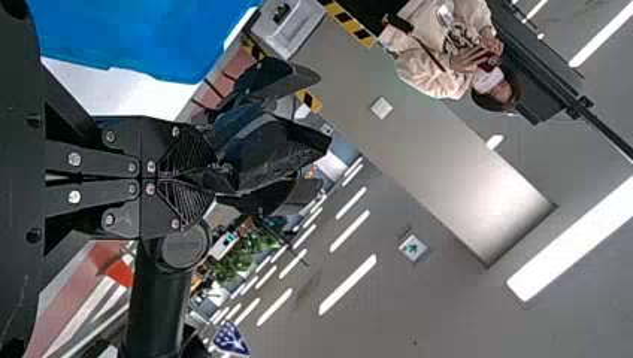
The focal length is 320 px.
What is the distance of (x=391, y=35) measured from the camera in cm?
150.4

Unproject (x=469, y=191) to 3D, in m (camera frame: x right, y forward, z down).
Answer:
(1.141, 2.408, 0.104)

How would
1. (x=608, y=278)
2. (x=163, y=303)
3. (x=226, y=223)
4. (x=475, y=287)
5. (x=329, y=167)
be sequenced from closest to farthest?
(x=163, y=303), (x=608, y=278), (x=475, y=287), (x=226, y=223), (x=329, y=167)

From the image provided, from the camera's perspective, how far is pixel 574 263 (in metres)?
1.942

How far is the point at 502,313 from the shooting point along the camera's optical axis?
2.115 metres

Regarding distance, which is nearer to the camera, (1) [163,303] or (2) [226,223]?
(1) [163,303]

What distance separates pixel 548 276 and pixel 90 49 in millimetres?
2481

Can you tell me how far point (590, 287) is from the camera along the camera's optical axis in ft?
5.835

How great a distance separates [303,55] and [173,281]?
2295 millimetres

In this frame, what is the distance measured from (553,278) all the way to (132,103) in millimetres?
2391

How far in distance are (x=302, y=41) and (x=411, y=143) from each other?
43.19 inches

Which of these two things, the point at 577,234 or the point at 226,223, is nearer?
the point at 577,234

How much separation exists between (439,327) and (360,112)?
1.771 metres

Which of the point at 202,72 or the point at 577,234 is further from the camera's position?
the point at 577,234

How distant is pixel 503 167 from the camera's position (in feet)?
7.713

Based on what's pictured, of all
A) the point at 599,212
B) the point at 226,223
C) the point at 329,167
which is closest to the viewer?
the point at 599,212

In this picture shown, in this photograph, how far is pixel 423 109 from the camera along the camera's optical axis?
2.374m

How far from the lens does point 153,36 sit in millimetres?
461

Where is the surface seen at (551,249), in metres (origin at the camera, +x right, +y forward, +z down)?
(1.542, 2.103, 0.475)

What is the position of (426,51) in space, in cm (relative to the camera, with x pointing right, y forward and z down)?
(50.2, 147.7, -58.2)

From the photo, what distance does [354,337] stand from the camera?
3320mm

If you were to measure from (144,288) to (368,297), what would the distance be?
11.743 feet

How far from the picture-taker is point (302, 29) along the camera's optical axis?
2303 mm
